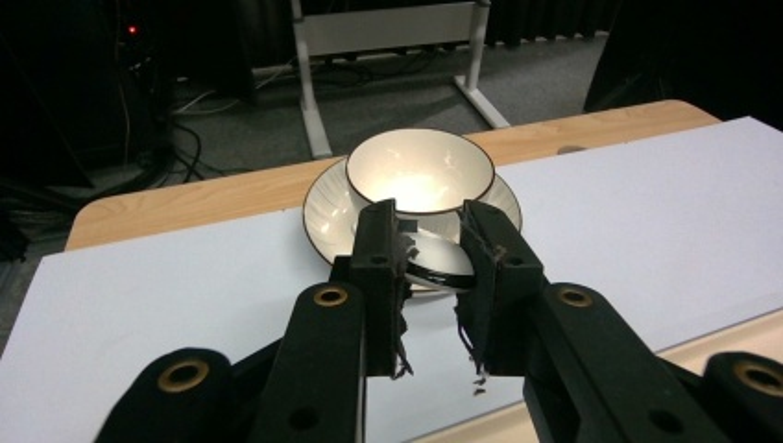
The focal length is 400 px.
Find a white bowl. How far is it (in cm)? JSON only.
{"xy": [425, 168], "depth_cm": 35.5}
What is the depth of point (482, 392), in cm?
25.7
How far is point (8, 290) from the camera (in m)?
1.053
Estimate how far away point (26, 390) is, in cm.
25.5
